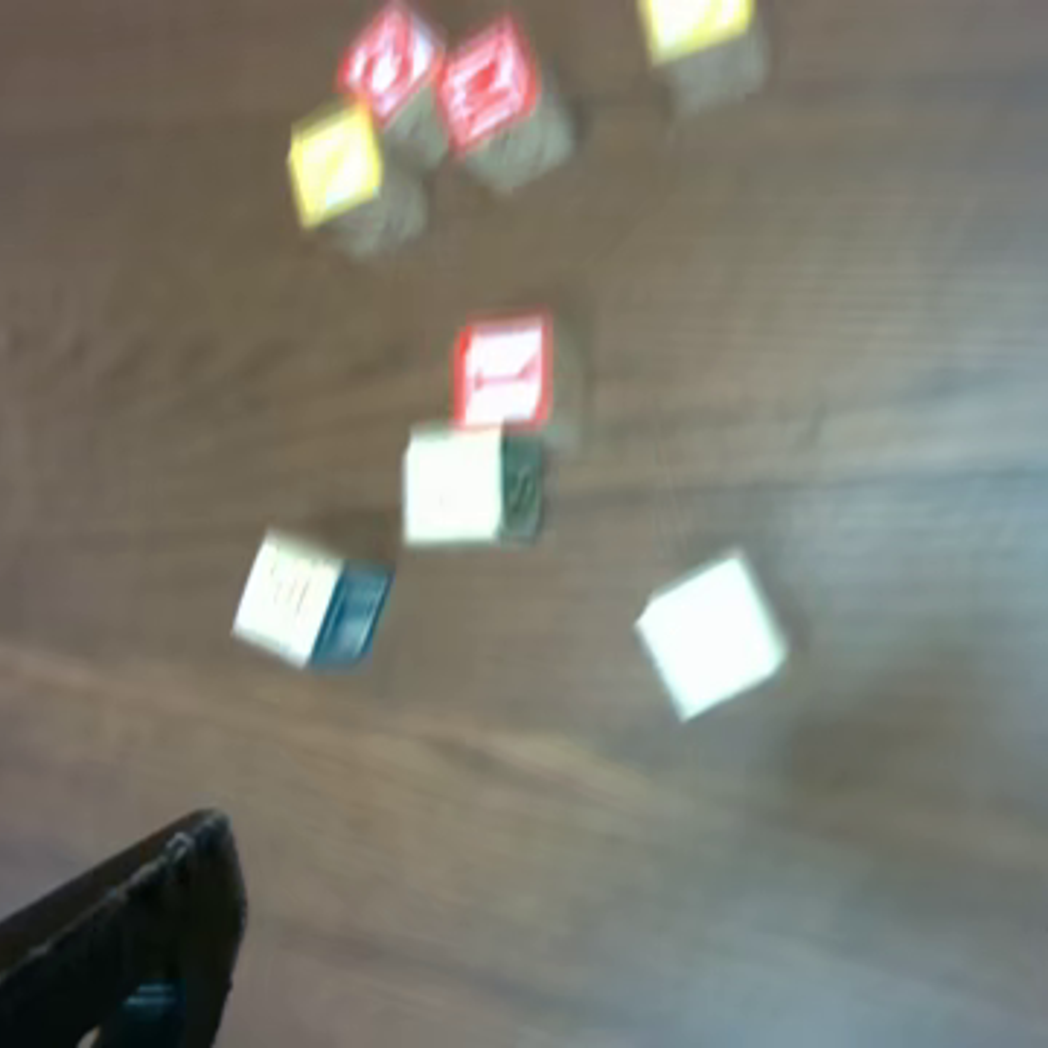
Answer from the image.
Question: Making a two-panel strip of the block at (312,601) and the red-bordered white cube at (493,77) arranged as they are in the photo, which panel goes on the left, the block at (312,601) or the red-bordered white cube at (493,77)?
Answer: the block

Question: Suppose the image is mirrored so that its top and bottom trade places. Is the block at (312,601) then on the left or right side?
Answer: left

Question: If you cropped rows off the top of the photo one at a time, which of the ladybug cube at (391,71) or the block at (312,601) would disappear first?
Answer: the ladybug cube

